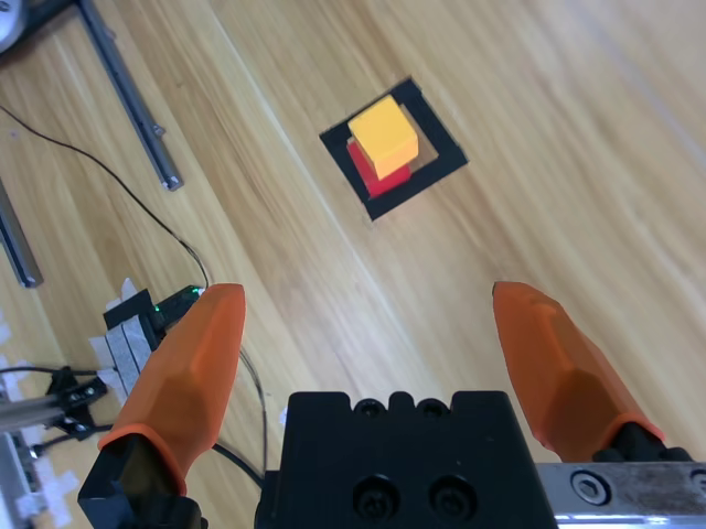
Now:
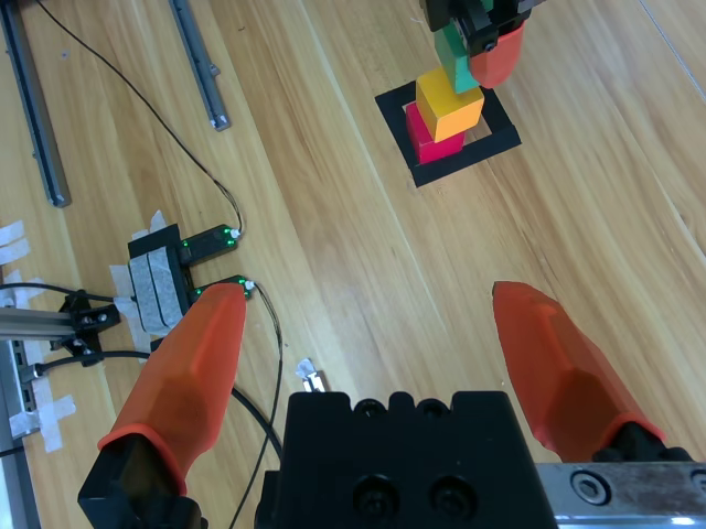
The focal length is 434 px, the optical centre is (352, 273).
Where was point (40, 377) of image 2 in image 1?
[39, 457]
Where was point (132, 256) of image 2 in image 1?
[109, 327]
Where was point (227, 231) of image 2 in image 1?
[195, 291]
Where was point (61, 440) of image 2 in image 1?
[68, 514]
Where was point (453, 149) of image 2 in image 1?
[402, 177]
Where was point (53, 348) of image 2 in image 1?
[47, 428]
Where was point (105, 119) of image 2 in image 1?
[62, 194]
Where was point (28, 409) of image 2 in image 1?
[32, 490]
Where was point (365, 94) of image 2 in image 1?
[309, 133]
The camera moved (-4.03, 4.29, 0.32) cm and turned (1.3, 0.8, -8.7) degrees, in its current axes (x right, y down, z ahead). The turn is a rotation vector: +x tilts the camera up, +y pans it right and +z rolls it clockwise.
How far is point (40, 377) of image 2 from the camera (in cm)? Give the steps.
In image 1: (39, 457)
Lens distortion: small
Without the rotation = (39, 457) rotated by (-1.3, -0.8, 8.7) degrees = (1, 420)
Parallax in y = 420 - 377 = 43 px
Pixels from centre = 420 - 273 = 147 px
Depth = (focal length * move down - pixels from centre * move ahead) / parallax = (434 * 4.29 - 147 * 0.32) / 43 = (1861.86 - 47.04) / 43 = 1814.82 / 43 = 42.2 cm
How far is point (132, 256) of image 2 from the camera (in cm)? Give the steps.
In image 1: (109, 327)
Lens distortion: small
Without the rotation = (109, 327) rotated by (-1.3, -0.8, 8.7) degrees = (94, 299)
Parallax in y = 299 - 256 = 43 px
Pixels from centre = 299 - 273 = 26 px
Depth = (focal length * move down - pixels from centre * move ahead) / parallax = (434 * 4.29 - 26 * 0.32) / 43 = (1861.86 - 8.32) / 43 = 1853.54 / 43 = 43.1 cm
